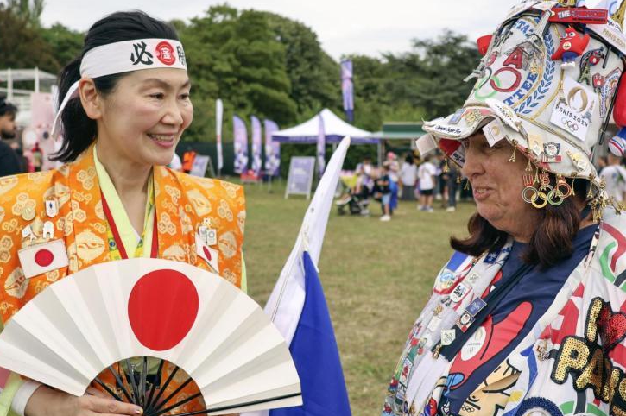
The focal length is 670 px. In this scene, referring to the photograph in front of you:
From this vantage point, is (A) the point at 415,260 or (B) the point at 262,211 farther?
(B) the point at 262,211

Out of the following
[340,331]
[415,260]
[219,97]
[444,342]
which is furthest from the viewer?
[219,97]

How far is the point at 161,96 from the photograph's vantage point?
189 cm

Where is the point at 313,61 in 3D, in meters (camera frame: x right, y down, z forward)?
(0.01, -11.70, 53.85)

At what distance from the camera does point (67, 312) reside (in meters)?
1.69

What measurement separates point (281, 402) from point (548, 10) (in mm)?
1227

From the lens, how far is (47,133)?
536 inches

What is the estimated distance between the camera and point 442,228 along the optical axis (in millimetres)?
15329

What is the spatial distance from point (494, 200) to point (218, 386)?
88 cm

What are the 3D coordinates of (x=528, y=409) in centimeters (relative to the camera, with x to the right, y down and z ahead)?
(51, 48, 156)

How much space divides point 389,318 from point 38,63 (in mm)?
47094

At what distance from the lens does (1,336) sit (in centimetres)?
166

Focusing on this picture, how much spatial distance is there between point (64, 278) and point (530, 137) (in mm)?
1218

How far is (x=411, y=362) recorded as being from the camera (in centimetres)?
202

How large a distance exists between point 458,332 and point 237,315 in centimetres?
62

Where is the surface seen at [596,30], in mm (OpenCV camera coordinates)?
(711, -446, 1668)

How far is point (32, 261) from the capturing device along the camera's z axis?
1819mm

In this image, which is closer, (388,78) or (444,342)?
(444,342)

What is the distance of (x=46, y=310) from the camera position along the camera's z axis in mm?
1682

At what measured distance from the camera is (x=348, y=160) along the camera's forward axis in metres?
35.0

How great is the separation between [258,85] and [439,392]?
141ft

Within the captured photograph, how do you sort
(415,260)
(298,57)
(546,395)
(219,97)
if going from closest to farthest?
(546,395) → (415,260) → (219,97) → (298,57)

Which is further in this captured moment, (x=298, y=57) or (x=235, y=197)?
(x=298, y=57)
